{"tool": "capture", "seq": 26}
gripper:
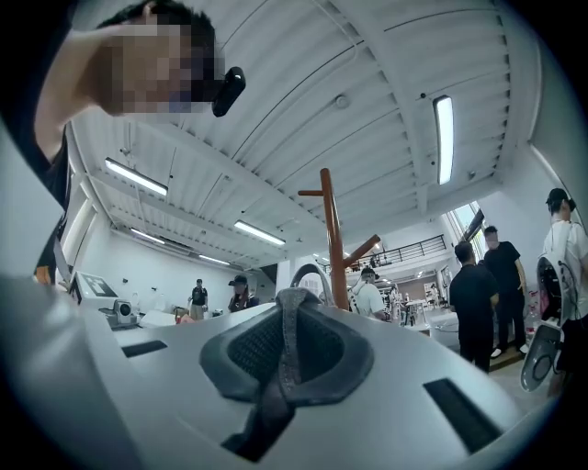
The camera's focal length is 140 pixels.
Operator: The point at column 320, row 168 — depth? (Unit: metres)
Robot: around 1.79 metres
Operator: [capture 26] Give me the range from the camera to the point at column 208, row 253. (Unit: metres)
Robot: around 4.35 metres
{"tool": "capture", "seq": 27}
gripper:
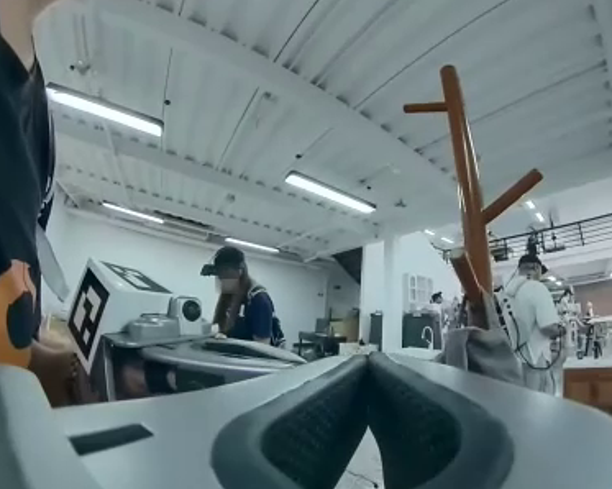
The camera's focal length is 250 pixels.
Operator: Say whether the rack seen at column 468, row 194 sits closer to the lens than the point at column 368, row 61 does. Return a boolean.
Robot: true
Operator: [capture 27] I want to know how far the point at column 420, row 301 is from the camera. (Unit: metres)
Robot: around 4.09 metres
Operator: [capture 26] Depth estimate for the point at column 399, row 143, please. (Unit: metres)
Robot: around 1.31 metres
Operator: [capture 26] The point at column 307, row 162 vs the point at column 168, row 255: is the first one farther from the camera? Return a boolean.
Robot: false
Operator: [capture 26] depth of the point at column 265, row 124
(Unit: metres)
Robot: around 1.25 metres
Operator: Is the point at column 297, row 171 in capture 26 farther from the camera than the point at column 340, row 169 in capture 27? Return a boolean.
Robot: false
